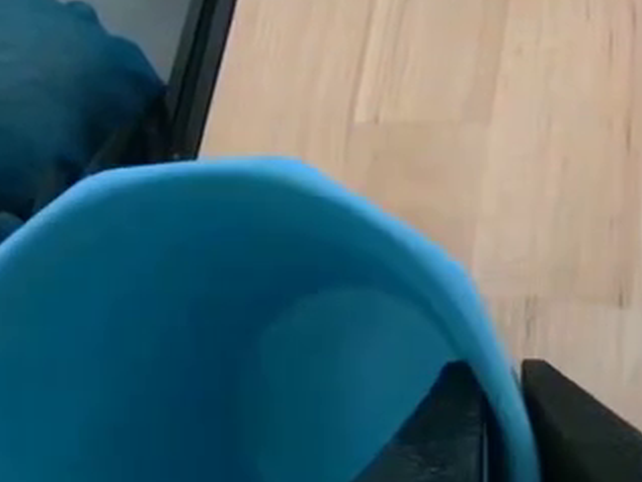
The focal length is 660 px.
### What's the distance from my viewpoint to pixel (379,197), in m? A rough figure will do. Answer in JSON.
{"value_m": 0.19}

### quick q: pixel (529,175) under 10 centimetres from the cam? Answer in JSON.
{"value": false}

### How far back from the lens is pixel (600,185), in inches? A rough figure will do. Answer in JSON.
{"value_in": 6}

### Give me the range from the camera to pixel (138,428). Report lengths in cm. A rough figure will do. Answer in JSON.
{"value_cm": 13}

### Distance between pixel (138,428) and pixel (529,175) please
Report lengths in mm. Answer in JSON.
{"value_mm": 111}

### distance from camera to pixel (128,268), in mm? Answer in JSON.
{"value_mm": 115}

